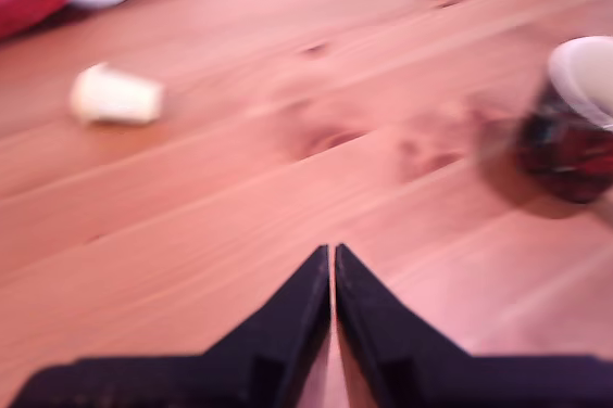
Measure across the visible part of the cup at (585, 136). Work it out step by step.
True size ≈ 10.5 cm
Edge pixels: (585, 37), (585, 203)
Size in the image = 203 - 37 = 166 px
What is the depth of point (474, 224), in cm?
30.9
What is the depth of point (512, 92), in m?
0.384
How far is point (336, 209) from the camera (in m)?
0.304
